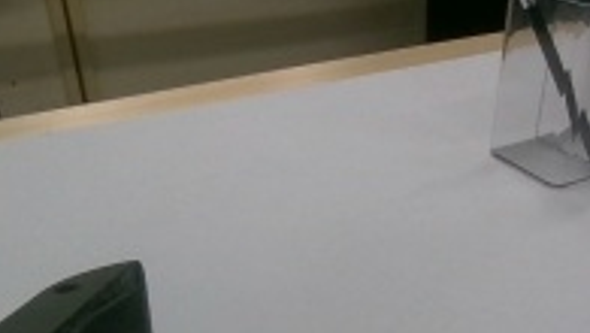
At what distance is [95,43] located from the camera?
151.7 cm

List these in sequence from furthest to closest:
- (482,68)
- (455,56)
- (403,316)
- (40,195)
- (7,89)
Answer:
(7,89) → (455,56) → (482,68) → (40,195) → (403,316)

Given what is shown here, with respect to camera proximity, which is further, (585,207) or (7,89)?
(7,89)

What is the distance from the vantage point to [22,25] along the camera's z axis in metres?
1.422

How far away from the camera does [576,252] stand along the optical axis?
29.3 centimetres

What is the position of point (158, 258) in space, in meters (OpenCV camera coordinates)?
(-0.059, 0.042, 0.301)

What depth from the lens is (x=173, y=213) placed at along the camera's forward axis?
336 mm

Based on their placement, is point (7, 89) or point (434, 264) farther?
point (7, 89)

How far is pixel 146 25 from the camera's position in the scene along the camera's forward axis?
5.106 ft

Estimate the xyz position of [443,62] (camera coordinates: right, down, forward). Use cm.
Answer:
(12.7, -8.8, 55.8)

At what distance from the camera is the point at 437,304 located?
0.263 meters

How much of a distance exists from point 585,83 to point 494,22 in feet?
3.705

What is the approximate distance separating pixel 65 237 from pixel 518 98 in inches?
9.63

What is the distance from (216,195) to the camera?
35.2cm

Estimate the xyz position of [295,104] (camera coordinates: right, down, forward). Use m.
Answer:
(0.002, -0.042, 0.471)

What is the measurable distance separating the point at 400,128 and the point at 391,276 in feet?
0.546

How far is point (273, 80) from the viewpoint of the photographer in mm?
577

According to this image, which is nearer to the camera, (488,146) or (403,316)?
(403,316)

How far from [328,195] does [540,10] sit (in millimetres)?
145

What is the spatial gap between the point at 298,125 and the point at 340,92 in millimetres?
72

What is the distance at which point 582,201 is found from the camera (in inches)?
13.34

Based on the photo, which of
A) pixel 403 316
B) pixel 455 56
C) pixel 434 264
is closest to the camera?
pixel 403 316

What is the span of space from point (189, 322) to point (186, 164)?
0.459 ft
